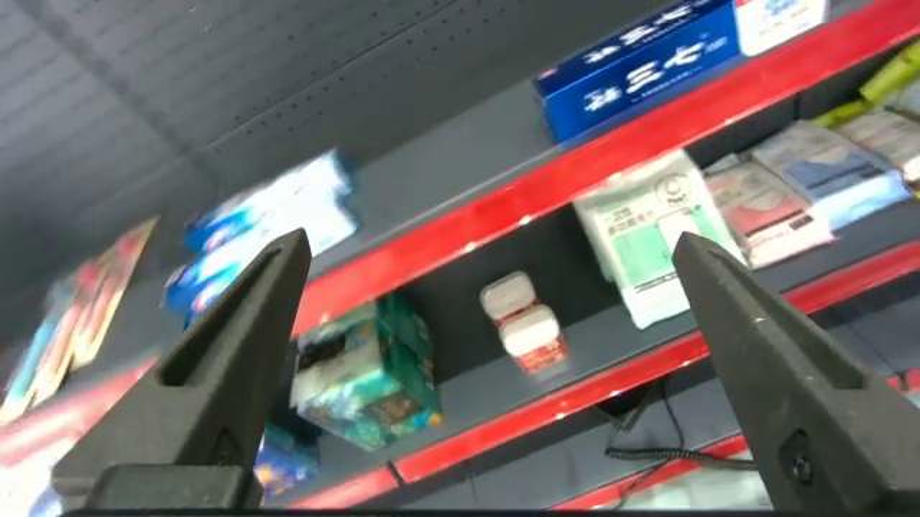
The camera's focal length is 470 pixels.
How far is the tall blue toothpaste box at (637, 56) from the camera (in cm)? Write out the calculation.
Actual span: about 6.3 cm
Edge pixels: (624, 31), (660, 102)
Span in pixels = sqrt((660 - 624)^2 + (102 - 31)^2) = 80 px
Distance from the camera = focal length * actual span / span in pixels = 470 * 6.3 / 80 = 37.0 cm
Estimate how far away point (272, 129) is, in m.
0.626
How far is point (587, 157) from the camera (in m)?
0.395
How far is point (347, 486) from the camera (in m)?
0.725
